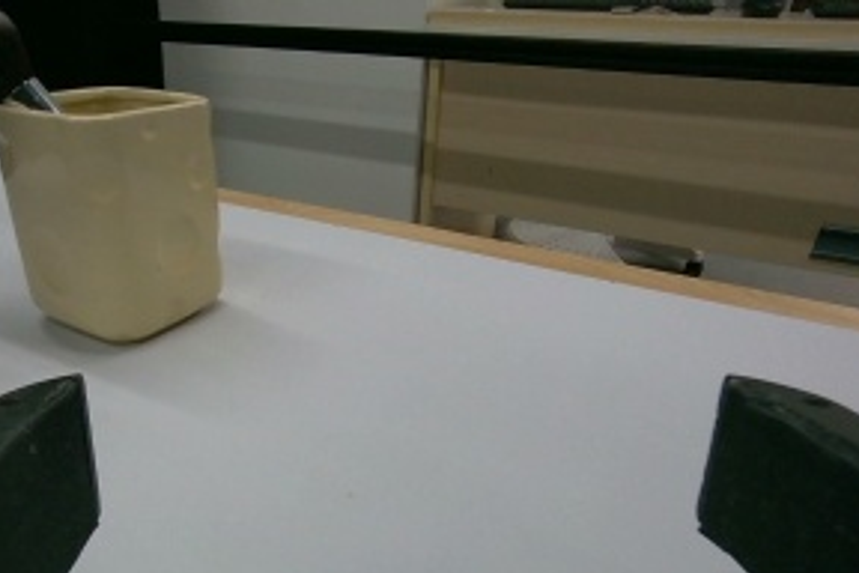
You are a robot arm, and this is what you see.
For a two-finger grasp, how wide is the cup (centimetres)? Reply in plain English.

I'd estimate 9.7 cm.

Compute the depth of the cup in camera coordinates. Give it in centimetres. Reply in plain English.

Close to 28.3 cm.

